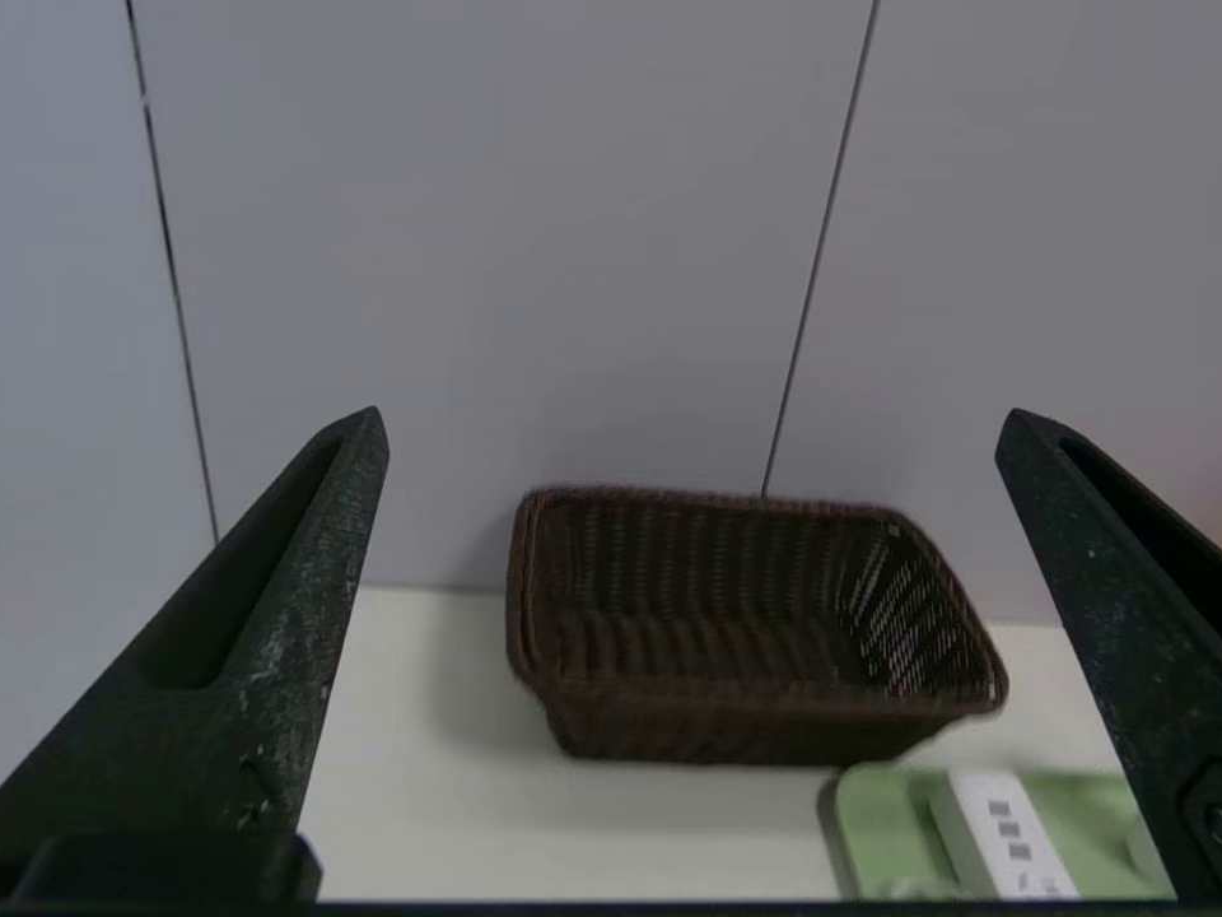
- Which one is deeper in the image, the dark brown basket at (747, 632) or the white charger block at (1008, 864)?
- The dark brown basket is the more distant one.
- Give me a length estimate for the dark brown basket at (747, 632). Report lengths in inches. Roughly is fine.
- It measures roughly 12 inches.
